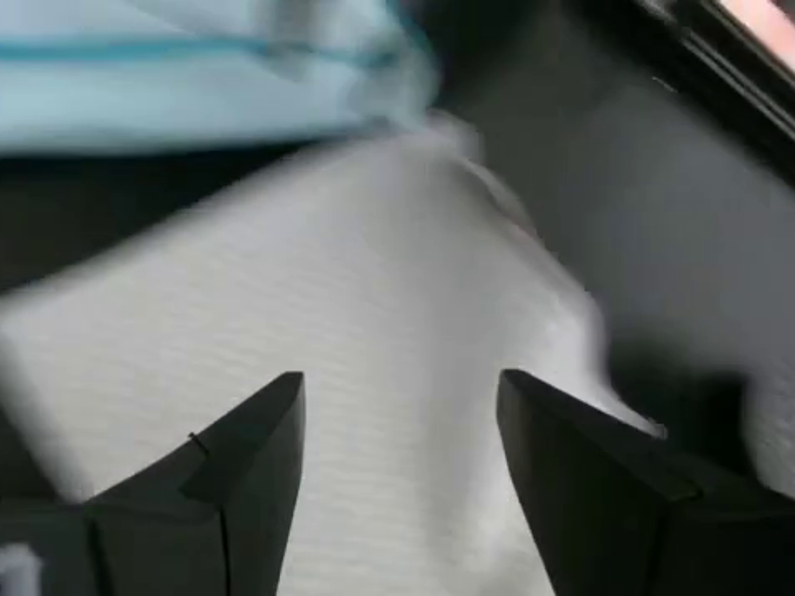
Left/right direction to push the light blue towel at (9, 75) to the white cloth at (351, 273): right.
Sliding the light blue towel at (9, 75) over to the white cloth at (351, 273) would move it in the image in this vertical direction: down.
